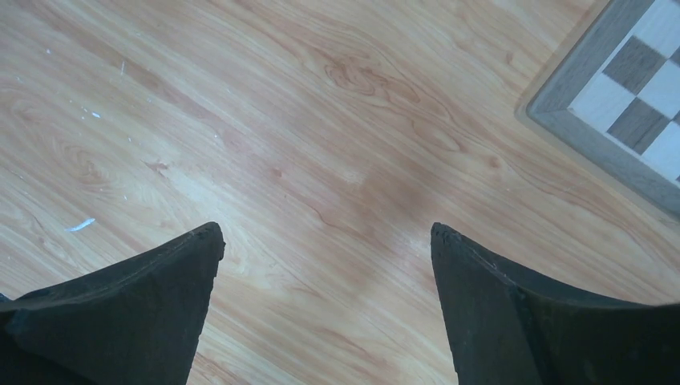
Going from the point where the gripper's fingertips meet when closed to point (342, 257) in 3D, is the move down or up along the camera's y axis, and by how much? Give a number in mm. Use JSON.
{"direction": "down", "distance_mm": 41}

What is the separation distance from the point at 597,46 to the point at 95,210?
1.444ft

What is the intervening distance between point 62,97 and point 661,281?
54.5 centimetres

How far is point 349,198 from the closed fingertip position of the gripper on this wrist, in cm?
15.1

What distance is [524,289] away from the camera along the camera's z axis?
0.076 metres

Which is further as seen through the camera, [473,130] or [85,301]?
[473,130]

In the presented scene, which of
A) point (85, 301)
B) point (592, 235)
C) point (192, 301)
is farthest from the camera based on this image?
point (592, 235)

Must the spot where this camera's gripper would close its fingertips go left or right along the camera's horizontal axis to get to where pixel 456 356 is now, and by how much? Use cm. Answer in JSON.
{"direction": "right", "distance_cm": 4.7}

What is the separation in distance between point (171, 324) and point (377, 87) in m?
0.237

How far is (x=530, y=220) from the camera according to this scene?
286 mm

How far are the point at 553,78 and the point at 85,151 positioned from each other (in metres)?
0.402

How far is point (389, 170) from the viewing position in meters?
0.293

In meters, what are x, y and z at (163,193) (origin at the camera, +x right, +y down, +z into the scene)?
(-0.159, 0.003, 0.315)

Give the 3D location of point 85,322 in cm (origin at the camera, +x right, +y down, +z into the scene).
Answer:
(-5.1, 2.7, 6.9)

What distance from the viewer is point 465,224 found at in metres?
0.292

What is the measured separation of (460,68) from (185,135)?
0.242m

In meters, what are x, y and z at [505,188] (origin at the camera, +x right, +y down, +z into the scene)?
(0.141, -0.002, 0.285)

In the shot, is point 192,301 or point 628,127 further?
point 628,127

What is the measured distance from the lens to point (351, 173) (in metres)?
0.296

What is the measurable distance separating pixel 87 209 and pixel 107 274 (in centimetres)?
29.4

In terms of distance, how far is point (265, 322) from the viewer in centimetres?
32.1

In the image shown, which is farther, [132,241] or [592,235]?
[132,241]

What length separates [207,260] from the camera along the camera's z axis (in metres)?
0.132

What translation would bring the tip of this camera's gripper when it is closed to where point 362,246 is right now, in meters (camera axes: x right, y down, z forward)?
(0.028, 0.031, 0.154)

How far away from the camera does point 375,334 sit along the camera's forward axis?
0.311 metres

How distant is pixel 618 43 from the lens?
24.2cm

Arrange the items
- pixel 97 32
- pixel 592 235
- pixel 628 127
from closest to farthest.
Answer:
pixel 628 127 → pixel 592 235 → pixel 97 32
